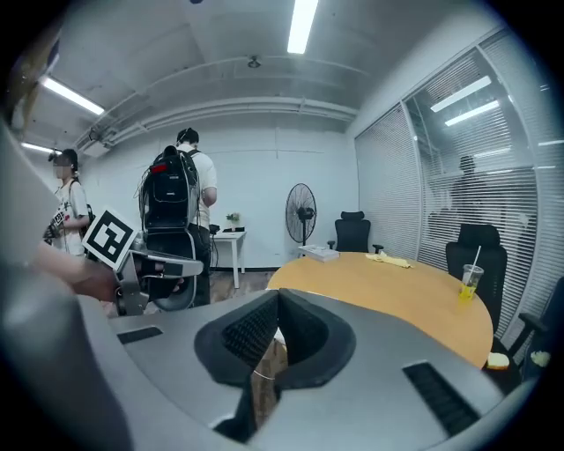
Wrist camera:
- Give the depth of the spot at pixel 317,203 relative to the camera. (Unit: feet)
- 7.3ft.
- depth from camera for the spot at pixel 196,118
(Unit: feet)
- 5.5ft.
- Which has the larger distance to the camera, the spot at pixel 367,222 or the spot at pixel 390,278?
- The spot at pixel 367,222.
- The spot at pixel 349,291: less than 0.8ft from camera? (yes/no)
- No.
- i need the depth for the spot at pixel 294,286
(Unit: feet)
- 1.7ft.
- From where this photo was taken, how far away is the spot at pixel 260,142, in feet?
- 6.9ft.
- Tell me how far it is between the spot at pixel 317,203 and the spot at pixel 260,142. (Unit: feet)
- 4.9ft.
